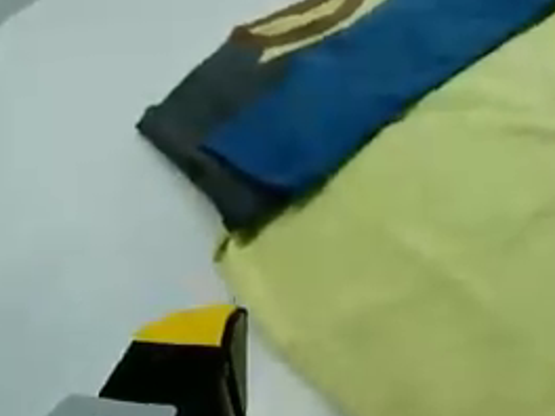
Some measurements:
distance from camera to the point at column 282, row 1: 0.414 m
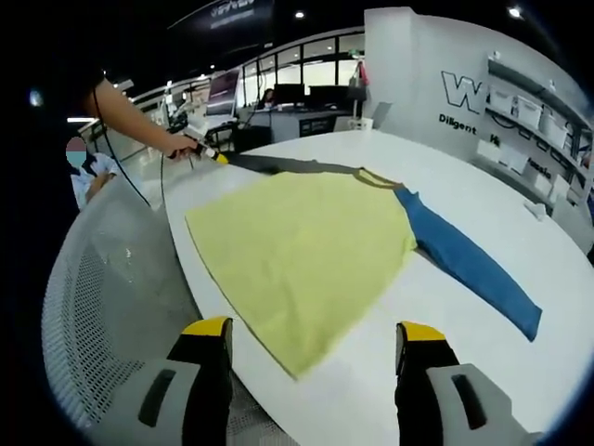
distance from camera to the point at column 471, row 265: 0.237 m
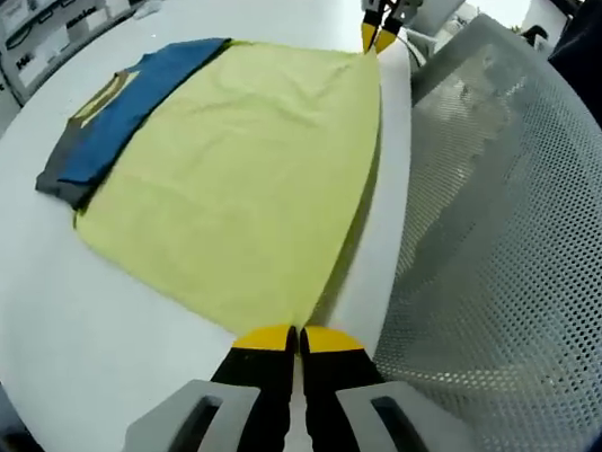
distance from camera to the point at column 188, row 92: 0.233 m
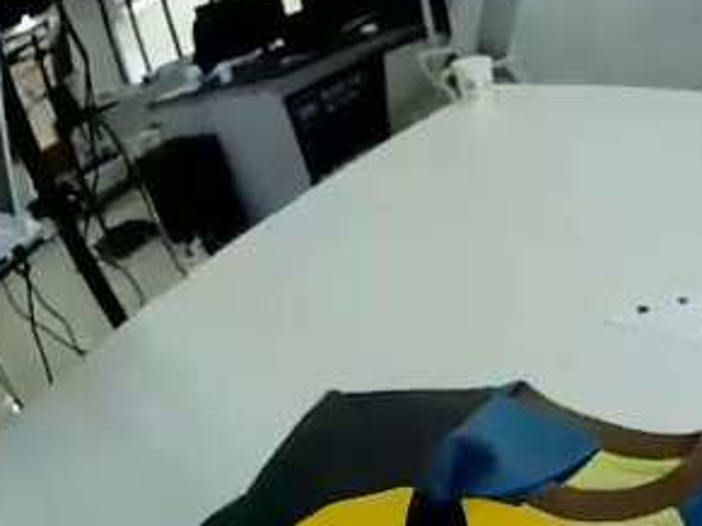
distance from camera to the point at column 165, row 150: 2.534 m
